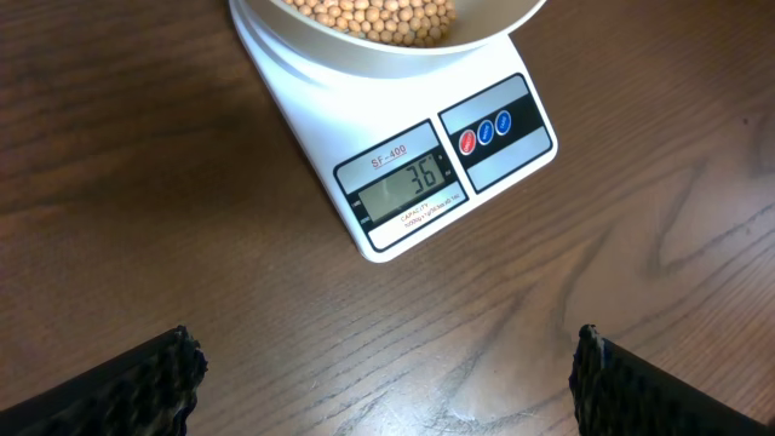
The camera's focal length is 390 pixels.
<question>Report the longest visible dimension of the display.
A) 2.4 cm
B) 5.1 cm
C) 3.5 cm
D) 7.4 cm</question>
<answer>B</answer>
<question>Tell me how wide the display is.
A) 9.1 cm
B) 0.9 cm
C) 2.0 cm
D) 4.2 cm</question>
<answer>C</answer>
